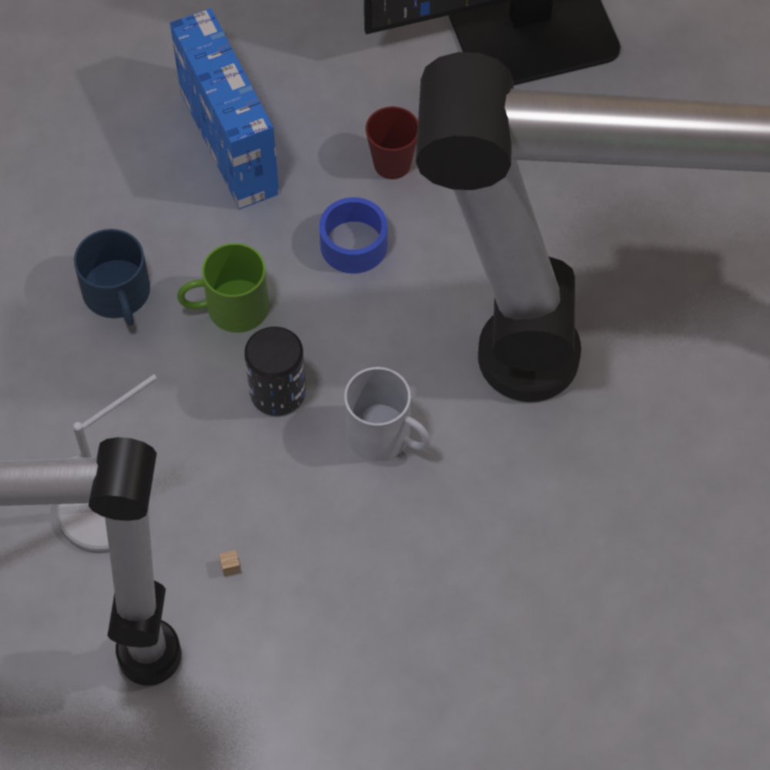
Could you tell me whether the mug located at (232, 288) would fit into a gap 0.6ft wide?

yep

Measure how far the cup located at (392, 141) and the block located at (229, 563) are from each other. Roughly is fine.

about 2ft

